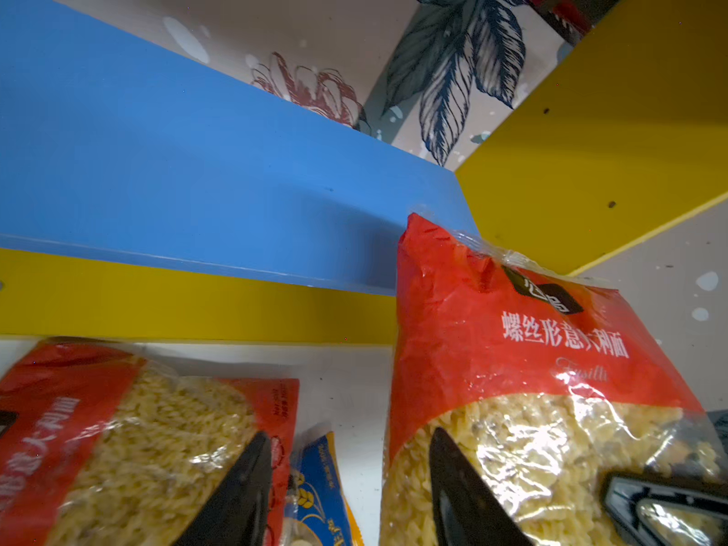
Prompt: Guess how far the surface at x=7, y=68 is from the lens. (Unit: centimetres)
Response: Approximately 17.6 centimetres.

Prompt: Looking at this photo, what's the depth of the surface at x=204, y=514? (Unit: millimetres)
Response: Approximately 63 millimetres.

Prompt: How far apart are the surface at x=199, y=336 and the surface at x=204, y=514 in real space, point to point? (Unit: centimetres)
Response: Approximately 26.0 centimetres.

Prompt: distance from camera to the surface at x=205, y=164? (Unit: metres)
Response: Approximately 0.224 metres.

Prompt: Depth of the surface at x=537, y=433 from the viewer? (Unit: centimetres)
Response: Approximately 14.4 centimetres.

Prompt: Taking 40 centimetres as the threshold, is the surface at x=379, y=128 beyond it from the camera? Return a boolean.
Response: True

